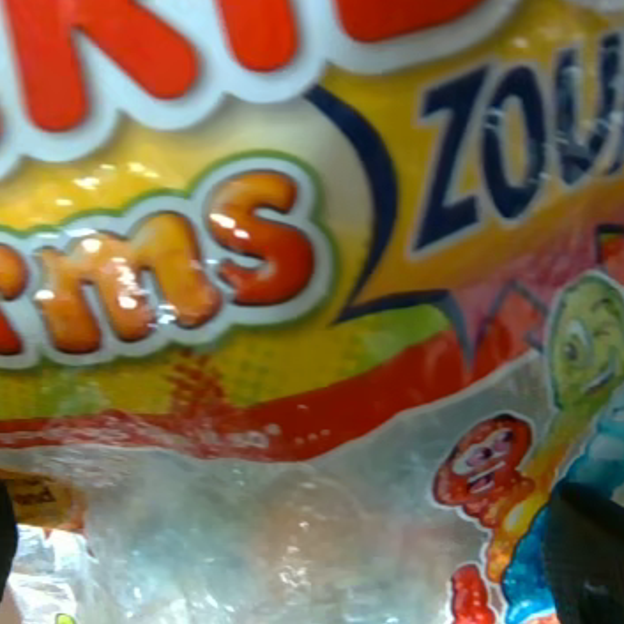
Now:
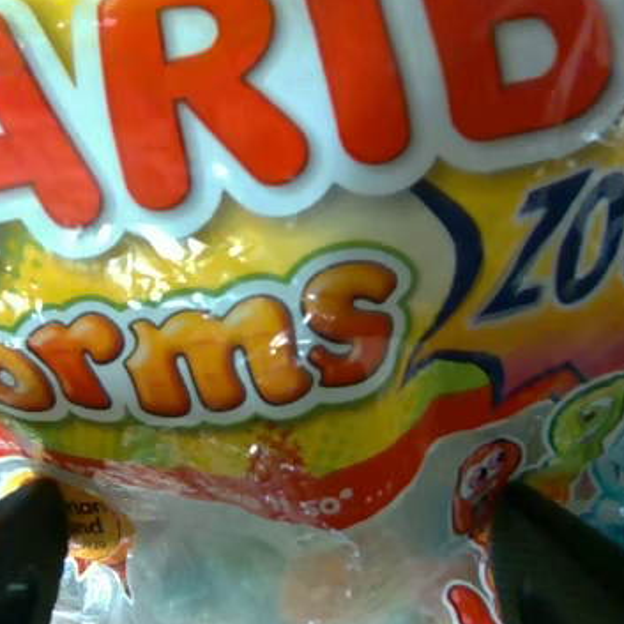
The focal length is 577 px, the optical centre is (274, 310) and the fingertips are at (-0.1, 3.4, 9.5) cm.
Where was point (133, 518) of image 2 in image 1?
[79, 484]
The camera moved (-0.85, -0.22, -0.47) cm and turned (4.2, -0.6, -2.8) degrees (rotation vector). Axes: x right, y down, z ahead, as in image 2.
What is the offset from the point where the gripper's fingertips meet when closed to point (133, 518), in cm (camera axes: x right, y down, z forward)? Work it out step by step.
In image 1: (79, 484)
Lens distortion: small
With the camera's turn undone = (79, 484) rotated by (-4.2, 0.6, 2.8) degrees = (72, 521)
Shift in x = 72 - 133 = -61 px
Pixels from centre = 72 - 274 = -202 px
Depth = (focal length * move right - pixels from centre * move ahead) / shift = (577 * (-0.85) - (-202) * (-0.47)) / (-61) = (-490.45 - 94.94) / (-61) = -585.39 / (-61) = 9.6 cm
Right of the camera = (x - centre x) * depth / focal length = (133 - 274) * 9.6 / 577 = -2.3 cm
Down from the camera = (y - centre y) * depth / focal length = (518 - 310) * 9.6 / 577 = 3.5 cm
Offset = (right, down, depth) - fingertips = (-2.3, 3.5, 9.6) - (-0.1, 3.4, 9.5) = (-2.2, 0.1, 0.1) cm
Between the fingers? maybe
